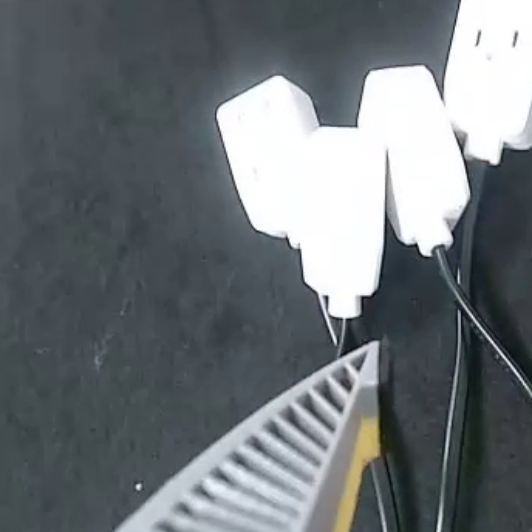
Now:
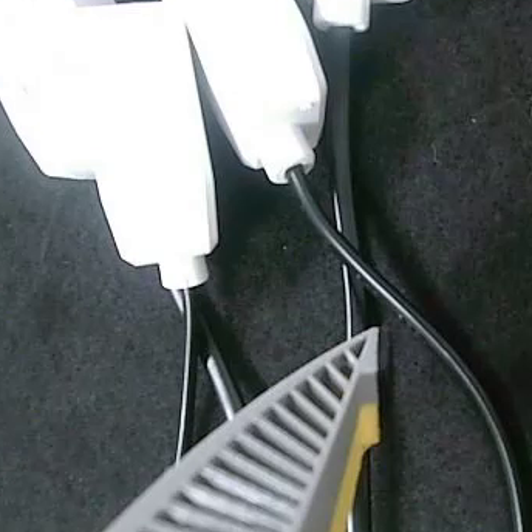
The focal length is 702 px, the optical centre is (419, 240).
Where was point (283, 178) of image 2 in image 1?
[430, 252]
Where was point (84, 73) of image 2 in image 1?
[314, 165]
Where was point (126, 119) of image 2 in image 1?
[336, 198]
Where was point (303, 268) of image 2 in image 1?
[427, 317]
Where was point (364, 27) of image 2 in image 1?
[496, 162]
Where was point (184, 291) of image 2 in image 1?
[343, 320]
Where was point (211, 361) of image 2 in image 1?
hidden
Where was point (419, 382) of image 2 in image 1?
[502, 406]
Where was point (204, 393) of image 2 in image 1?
hidden
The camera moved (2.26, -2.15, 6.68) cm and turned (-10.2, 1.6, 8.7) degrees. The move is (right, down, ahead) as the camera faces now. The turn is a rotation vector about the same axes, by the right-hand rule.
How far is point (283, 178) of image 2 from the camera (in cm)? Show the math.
Same point in image 1: (430, 252)
Lens distortion: small
Without the rotation = (430, 252) rotated by (10.2, -1.6, -8.7) degrees = (403, 126)
Disparity in x = 403 - 283 = 120 px
Pixels from centre = 403 - 419 = -16 px
Depth = (focal length * move right - pixels from centre * move ahead) / disparity = (702 * 2.26 - (-16) * 6.68) / 120 = (1586.52 - (-106.88)) / 120 = 1693.4 / 120 = 14.1 cm
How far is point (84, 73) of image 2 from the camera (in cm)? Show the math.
Same point in image 1: (314, 165)
Lens distortion: small
Without the rotation = (314, 165) rotated by (10.2, -1.6, -8.7) degrees = (270, 54)
Disparity in x = 270 - 84 = 186 px
Pixels from centre = 270 - 419 = -149 px
Depth = (focal length * move right - pixels from centre * move ahead) / disparity = (702 * 2.26 - (-149) * 6.68) / 186 = (1586.52 - (-995.32)) / 186 = 2581.84 / 186 = 13.9 cm
